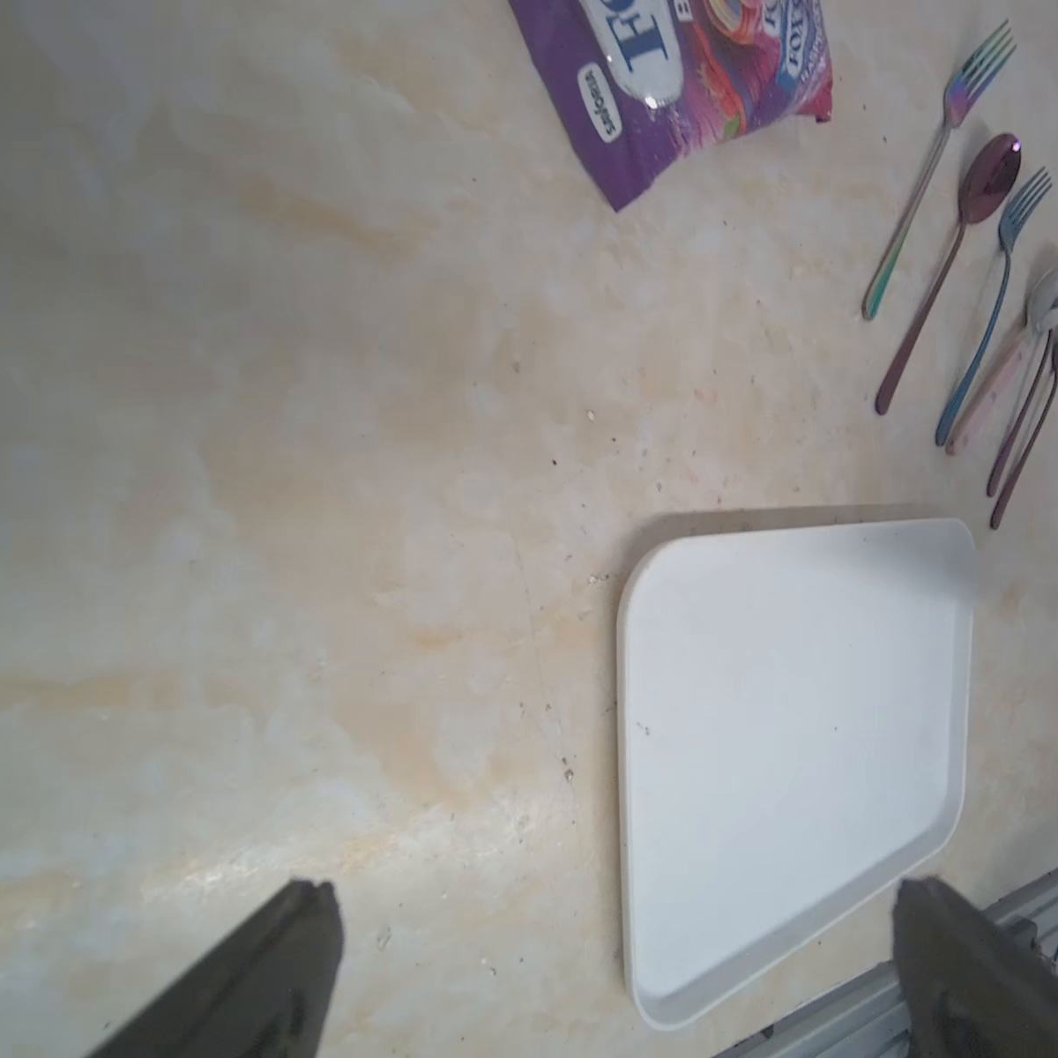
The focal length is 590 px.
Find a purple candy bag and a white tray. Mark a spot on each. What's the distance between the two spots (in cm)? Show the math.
Purple candy bag: at (667, 78), depth ≈ 21.7 cm
White tray: at (791, 637), depth ≈ 32.7 cm
Difference in the image plane ≈ 22.3 cm
Depth difference = 32.7 - 21.7 = 11.0 cm
Total distance = sqrt(difference in the image plane^2 + depth difference^2) = sqrt(22.3^2 + 11.0^2) = 24.9 cm
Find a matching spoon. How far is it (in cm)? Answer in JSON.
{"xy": [1055, 295], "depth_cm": 46.1}
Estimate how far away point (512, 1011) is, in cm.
24.4
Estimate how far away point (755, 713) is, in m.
0.31
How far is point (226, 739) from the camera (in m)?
0.18
